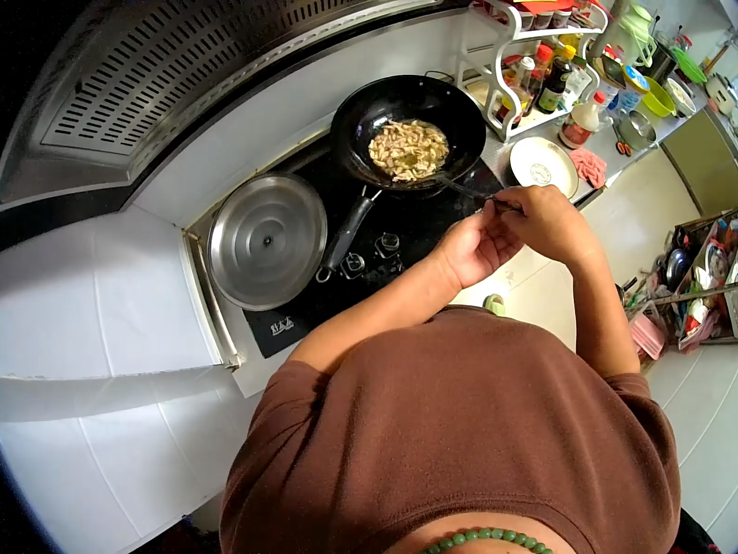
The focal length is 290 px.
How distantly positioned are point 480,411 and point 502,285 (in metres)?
1.330

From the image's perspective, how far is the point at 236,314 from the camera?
0.699m

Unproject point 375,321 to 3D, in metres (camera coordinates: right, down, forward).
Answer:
(0.008, 0.053, 0.335)

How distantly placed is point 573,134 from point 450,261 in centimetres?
64.4

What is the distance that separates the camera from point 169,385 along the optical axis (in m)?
0.685

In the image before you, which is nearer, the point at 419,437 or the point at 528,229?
the point at 419,437

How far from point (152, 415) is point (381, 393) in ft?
2.643

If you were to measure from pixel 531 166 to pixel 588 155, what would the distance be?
0.727 feet

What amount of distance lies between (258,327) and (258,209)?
0.956 ft

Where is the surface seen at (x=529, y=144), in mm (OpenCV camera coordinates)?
(424, -361, 616)

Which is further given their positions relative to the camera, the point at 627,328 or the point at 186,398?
the point at 186,398

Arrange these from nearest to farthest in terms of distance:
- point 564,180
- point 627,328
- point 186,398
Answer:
point 627,328
point 564,180
point 186,398

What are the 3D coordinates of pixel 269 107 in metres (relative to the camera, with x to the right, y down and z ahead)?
(-0.242, -0.388, 0.546)

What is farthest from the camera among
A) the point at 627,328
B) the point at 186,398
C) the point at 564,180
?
the point at 186,398

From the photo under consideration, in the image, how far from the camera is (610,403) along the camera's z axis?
0.159 metres

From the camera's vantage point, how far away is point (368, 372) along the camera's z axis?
25.2 centimetres

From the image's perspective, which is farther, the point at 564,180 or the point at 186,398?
the point at 186,398

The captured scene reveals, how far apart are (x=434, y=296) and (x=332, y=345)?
138 mm

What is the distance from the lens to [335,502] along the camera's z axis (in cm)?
14.7

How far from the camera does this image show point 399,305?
0.331 meters

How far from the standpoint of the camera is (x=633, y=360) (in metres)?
0.222

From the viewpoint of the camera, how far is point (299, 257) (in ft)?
2.001

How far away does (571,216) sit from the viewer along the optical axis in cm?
22.3
